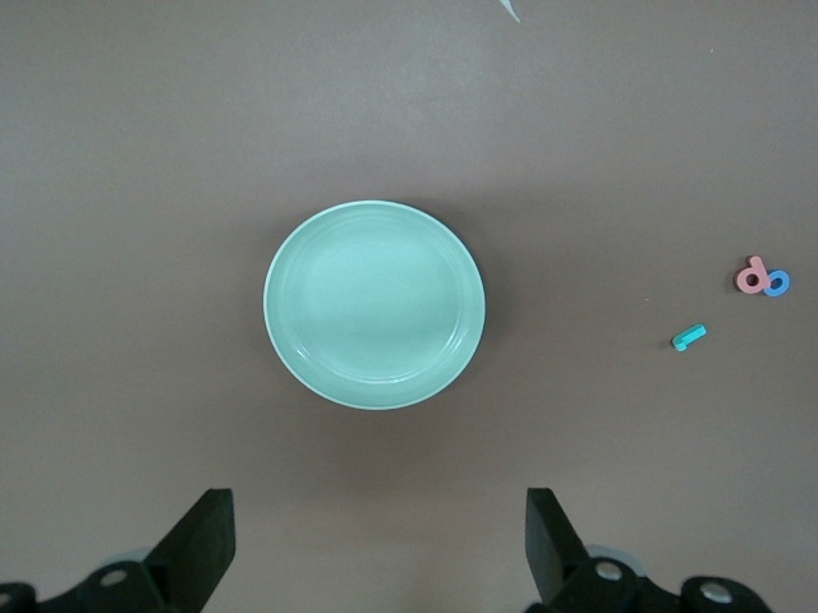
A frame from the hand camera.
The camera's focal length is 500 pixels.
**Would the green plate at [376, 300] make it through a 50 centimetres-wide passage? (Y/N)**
Y.

